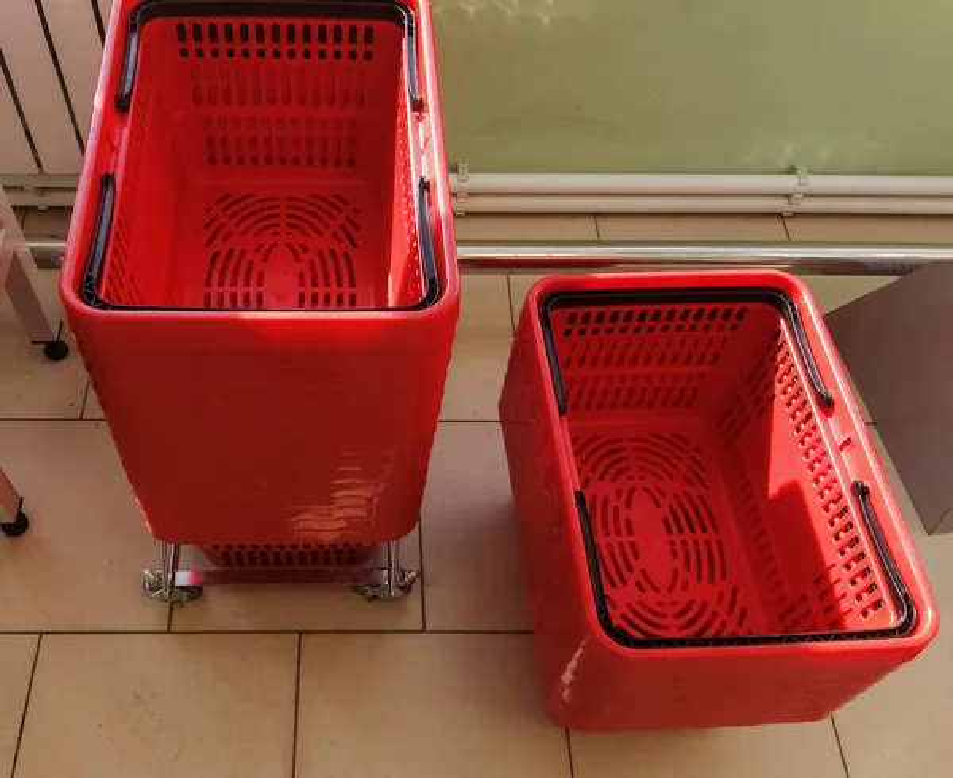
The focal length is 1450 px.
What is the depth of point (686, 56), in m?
1.495
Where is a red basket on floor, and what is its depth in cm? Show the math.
Position in the image: (701, 507)
Edges: (602, 278), (790, 720)
Size in pixels = sqrt((790 - 602)**2 + (720 - 278)**2) = 480 px
Real size ~ 42.0 cm
Distance = focal length * real size / size in pixels = 1450 * 42.0 / 480 = 126.9 cm
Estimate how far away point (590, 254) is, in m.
1.499
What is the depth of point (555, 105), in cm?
153.4
